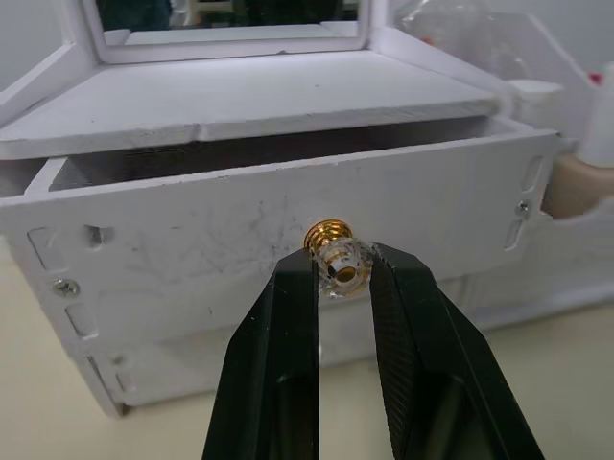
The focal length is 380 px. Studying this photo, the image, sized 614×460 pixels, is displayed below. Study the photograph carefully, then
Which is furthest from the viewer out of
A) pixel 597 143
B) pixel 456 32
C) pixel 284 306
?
pixel 456 32

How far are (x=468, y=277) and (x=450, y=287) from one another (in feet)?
0.033

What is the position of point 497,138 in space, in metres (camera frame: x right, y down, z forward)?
(0.058, -0.026, 0.114)

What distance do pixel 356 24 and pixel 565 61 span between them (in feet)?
0.407

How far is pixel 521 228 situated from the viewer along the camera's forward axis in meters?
0.130

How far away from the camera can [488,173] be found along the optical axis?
0.116m

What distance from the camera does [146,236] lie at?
97 mm

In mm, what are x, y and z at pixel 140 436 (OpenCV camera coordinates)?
(-66, 85, 149)

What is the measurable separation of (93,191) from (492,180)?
11.3 cm

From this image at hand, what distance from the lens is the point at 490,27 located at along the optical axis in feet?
0.885

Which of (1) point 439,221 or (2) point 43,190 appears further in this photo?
(1) point 439,221

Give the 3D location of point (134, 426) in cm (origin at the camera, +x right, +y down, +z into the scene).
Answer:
(-7.0, 8.3, 15.2)

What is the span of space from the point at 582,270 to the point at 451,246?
0.107m

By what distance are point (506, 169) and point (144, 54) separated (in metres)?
0.191

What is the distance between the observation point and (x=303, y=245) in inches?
4.06

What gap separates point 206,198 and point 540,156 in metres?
0.103

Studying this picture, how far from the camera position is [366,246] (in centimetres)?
9.3

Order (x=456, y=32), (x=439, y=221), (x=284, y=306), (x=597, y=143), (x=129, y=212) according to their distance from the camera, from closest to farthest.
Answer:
1. (x=284, y=306)
2. (x=129, y=212)
3. (x=439, y=221)
4. (x=597, y=143)
5. (x=456, y=32)

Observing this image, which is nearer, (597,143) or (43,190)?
(43,190)

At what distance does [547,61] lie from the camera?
9.04 inches

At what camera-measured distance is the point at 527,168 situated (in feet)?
0.390

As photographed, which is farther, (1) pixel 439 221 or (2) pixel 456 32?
(2) pixel 456 32

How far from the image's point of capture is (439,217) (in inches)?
4.59
